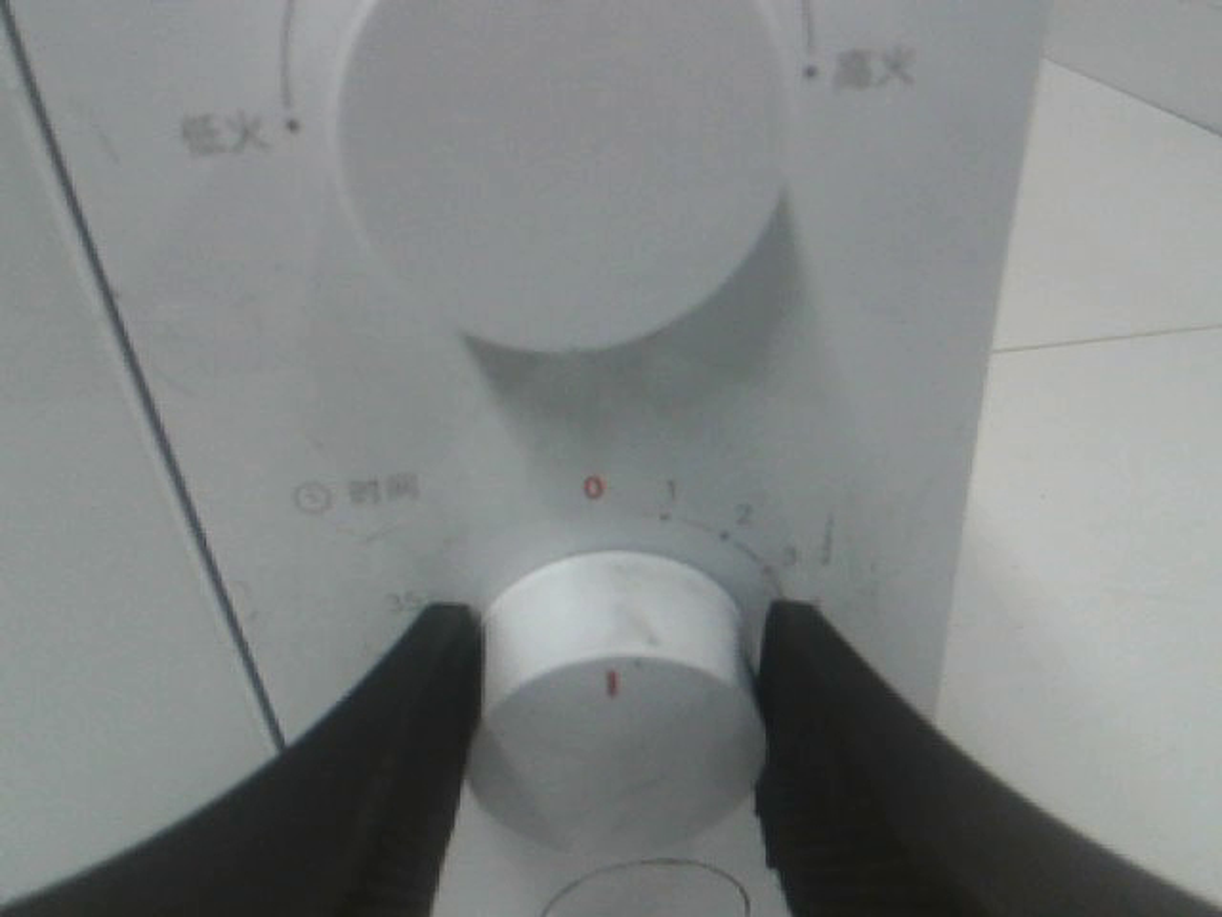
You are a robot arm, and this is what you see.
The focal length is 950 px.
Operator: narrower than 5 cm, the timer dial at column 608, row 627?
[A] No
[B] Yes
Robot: B
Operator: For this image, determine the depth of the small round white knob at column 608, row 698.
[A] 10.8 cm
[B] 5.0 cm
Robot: A
